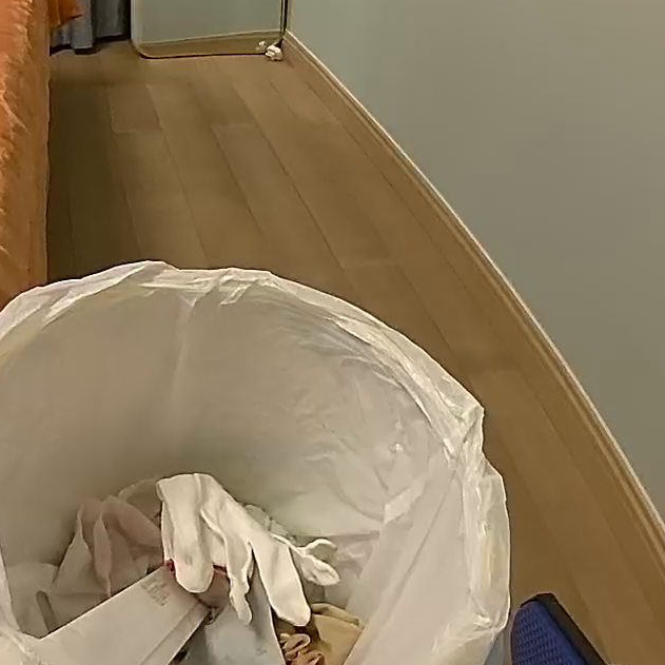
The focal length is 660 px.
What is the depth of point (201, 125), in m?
1.489
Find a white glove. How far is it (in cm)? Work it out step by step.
Location: (213, 534)
Opposite edges: (162, 512), (305, 594)
Apparent size = √((305 - 162)² + (594 - 512)²) = 165 px
Real size ≈ 9.3 cm
Distance = focal length × real size / apparent size = 660 × 9.3 / 165 = 37.2 cm
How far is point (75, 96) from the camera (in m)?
1.568
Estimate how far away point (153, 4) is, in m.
1.718
